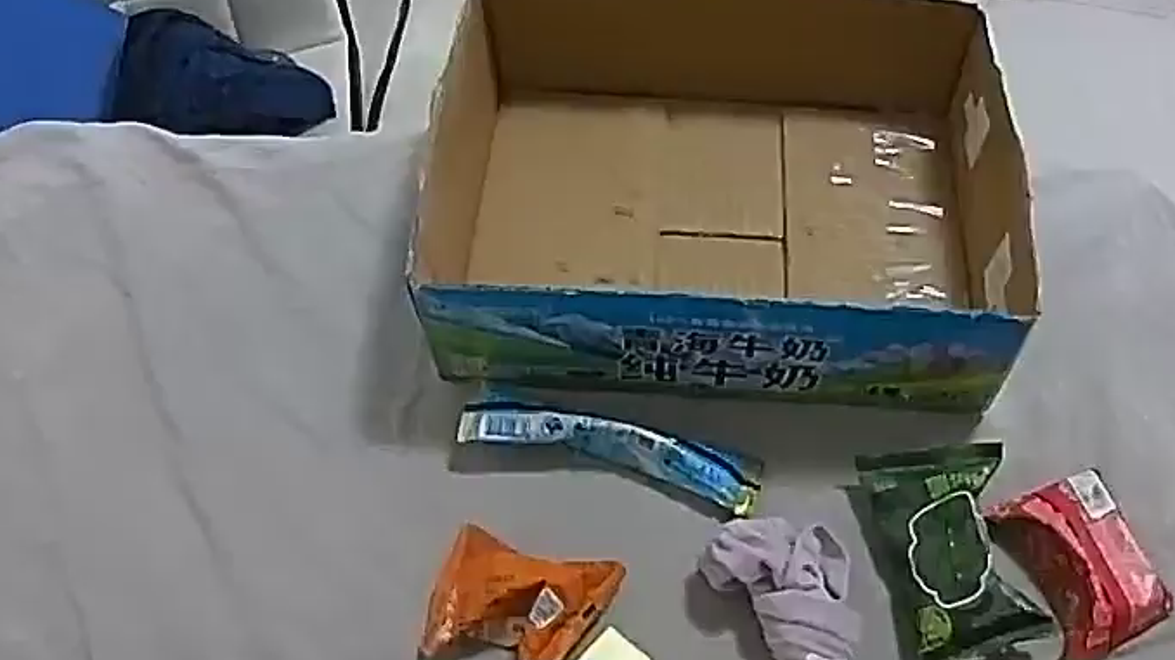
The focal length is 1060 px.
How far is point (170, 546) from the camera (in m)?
0.523
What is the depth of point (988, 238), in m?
0.556
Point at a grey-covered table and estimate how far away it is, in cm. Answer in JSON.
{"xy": [49, 508], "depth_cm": 53.3}
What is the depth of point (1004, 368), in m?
0.493
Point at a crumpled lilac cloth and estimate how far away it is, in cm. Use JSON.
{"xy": [789, 612], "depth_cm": 48.9}
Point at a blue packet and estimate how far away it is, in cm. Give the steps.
Position in the image: (612, 451)
Opposite edges: (463, 412), (758, 493)
Size in the image = sqrt((758 - 463)**2 + (493 - 412)**2) = 306 px
Real size ~ 15.6 cm
Depth = focal length * real size / size in the image = 1060 * 15.6 / 306 = 54.0 cm
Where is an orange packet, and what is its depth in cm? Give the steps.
Position in the image: (512, 615)
Opposite edges: (432, 590), (595, 631)
Size in the image = sqrt((595 - 432)**2 + (631 - 590)**2) = 168 px
Real size ~ 8.0 cm
Depth = focal length * real size / size in the image = 1060 * 8.0 / 168 = 50.5 cm
